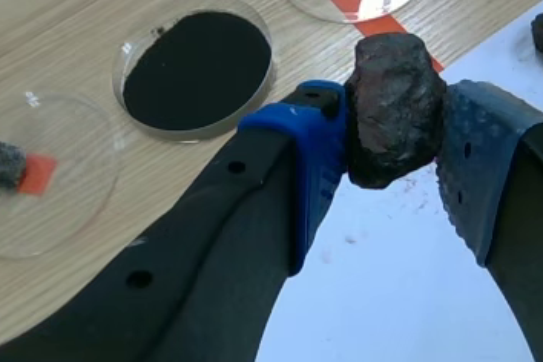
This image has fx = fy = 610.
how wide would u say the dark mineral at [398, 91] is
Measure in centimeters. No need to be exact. Just about 2 centimeters.
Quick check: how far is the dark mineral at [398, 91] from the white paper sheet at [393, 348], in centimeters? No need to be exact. Approximately 16 centimeters.
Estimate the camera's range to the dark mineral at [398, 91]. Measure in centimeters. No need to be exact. About 13 centimeters from the camera.
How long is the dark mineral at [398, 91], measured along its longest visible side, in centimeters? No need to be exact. That's around 3 centimeters.
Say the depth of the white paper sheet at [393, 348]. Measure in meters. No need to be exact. 0.25 meters or so.
